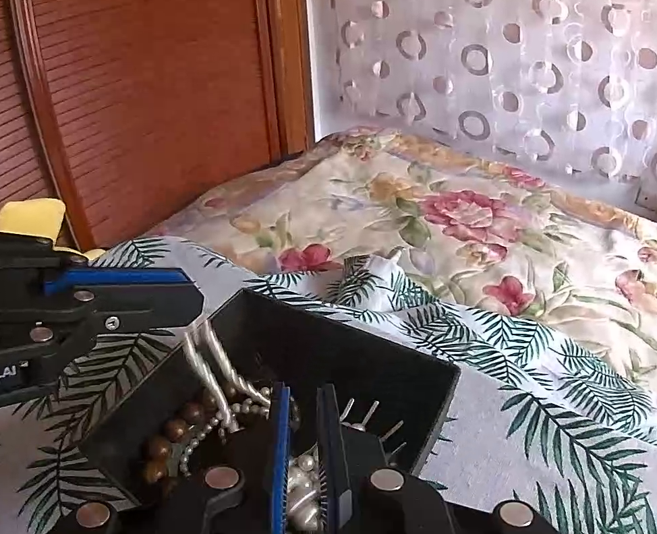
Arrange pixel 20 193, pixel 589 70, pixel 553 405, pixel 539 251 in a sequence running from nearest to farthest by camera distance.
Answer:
pixel 553 405, pixel 20 193, pixel 539 251, pixel 589 70

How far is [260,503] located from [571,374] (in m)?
0.62

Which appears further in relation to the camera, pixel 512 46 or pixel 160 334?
pixel 512 46

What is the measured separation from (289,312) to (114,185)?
839 millimetres

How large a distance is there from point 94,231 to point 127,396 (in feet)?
2.72

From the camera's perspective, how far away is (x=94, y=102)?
0.75 m

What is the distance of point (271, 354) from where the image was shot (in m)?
0.23

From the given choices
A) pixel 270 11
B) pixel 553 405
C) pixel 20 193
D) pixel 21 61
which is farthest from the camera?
pixel 270 11

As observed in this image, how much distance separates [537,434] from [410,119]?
1998 millimetres

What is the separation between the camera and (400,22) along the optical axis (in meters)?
1.73

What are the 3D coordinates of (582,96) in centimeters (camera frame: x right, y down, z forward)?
(110.2, -75.0, 144.3)

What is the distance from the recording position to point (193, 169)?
1.06 m

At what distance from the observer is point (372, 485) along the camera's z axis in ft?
0.24

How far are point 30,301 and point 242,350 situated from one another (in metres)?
0.14

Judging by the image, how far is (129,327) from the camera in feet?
0.43

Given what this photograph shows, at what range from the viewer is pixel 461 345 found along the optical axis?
1.687ft

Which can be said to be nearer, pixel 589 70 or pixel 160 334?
pixel 160 334

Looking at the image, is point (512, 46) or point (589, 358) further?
point (512, 46)

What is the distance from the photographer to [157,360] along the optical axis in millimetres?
265

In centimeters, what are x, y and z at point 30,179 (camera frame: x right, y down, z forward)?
(-62.7, -20.0, 70.2)

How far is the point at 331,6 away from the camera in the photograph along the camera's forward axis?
1854 millimetres

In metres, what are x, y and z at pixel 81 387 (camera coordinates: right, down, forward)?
(-0.172, 0.082, 0.243)

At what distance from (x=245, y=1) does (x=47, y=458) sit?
1.20m
